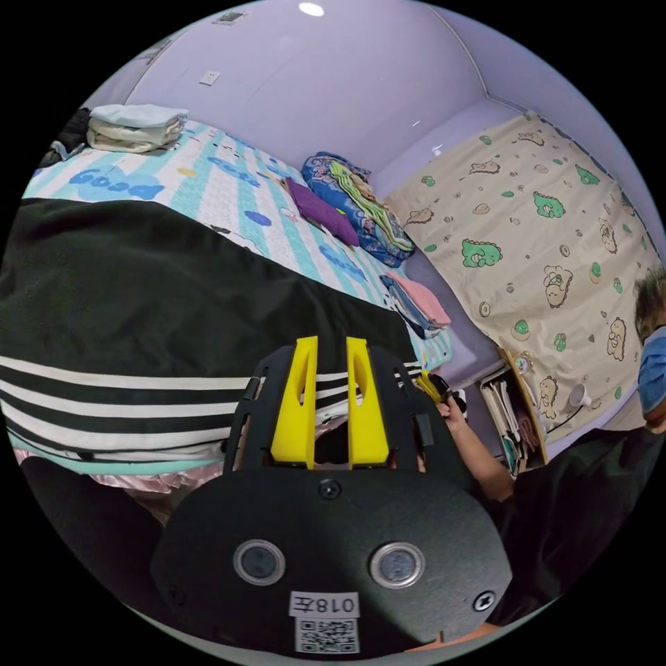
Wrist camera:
measured depth of the spot at (464, 248) (m) ... 1.42
estimated 3D distance, the spot at (352, 333) to the spot at (436, 230) (m) ... 1.72
depth of the spot at (189, 240) (m) ... 0.30
the spot at (483, 207) depth value (m) ... 1.25
the spot at (352, 333) camera range (m) ... 0.57
measured distance the spot at (189, 240) to the spot at (272, 269) (m) ... 0.21
measured depth of the spot at (272, 269) (m) ... 0.46
